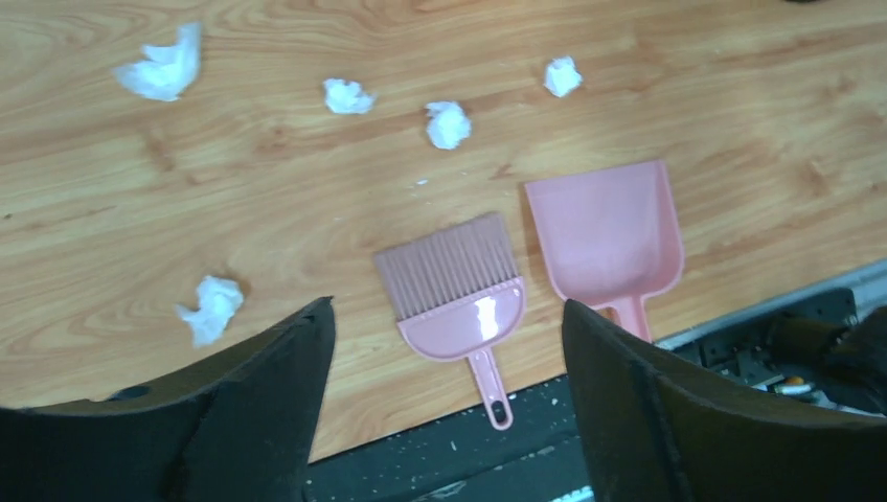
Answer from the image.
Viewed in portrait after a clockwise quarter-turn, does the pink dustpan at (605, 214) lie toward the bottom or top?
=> bottom
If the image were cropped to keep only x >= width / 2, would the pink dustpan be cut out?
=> no
